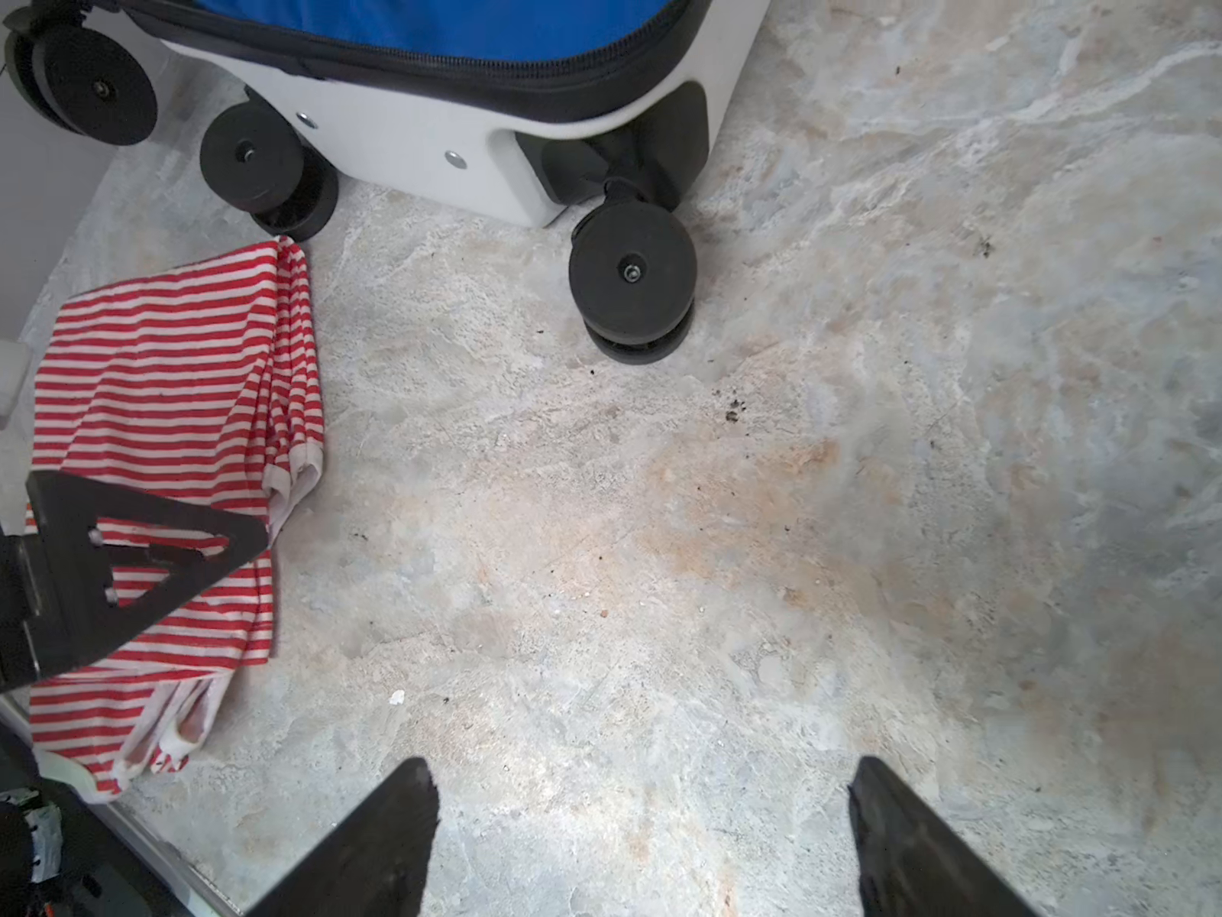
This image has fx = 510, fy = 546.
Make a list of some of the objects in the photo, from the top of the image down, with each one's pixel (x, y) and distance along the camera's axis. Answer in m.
white and blue suitcase: [523, 112]; 0.191 m
red white striped cloth: [196, 383]; 0.328 m

